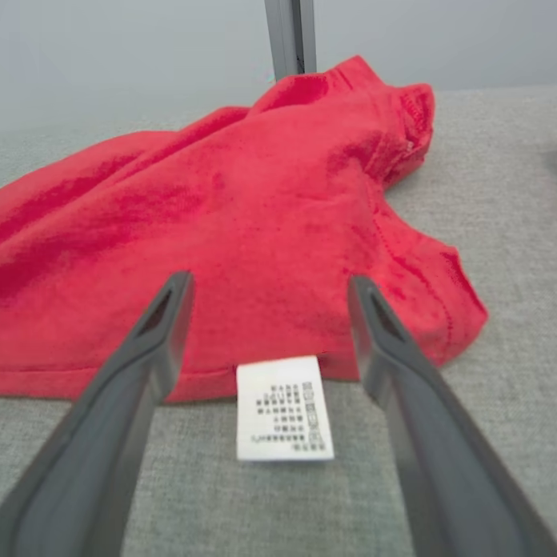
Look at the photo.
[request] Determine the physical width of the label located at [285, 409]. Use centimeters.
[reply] My estimate is 2.6cm.
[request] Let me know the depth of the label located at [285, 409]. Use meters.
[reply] Around 0.114m.
